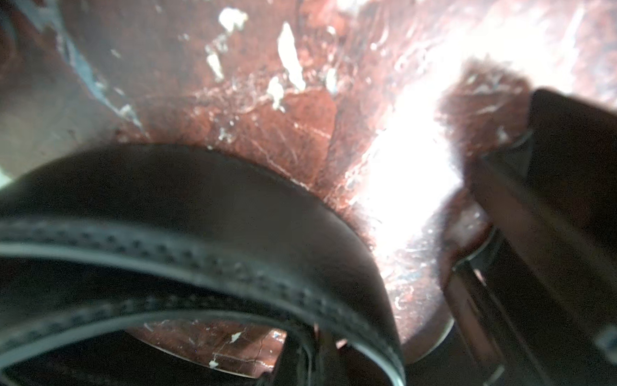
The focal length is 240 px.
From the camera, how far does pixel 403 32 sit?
5.0 cm

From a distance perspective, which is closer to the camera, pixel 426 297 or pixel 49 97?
pixel 49 97

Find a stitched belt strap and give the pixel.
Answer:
[230,210]

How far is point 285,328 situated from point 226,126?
5.7cm

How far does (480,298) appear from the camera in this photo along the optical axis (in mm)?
77

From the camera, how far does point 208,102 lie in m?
0.06

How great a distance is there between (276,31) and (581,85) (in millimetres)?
69

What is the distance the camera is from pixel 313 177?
0.07m

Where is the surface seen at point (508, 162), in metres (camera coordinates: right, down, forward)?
(0.052, -0.007, 0.061)

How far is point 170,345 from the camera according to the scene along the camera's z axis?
5.99 inches

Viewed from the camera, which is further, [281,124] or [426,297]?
[426,297]

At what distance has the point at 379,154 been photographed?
66 millimetres

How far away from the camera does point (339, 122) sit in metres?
0.06

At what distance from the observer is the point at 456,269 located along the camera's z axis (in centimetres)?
8.6

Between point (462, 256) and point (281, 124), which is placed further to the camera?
point (462, 256)

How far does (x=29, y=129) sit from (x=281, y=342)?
13.8 cm

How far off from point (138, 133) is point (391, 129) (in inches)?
2.79

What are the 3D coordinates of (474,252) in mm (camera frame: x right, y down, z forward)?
(59, 20, 84)
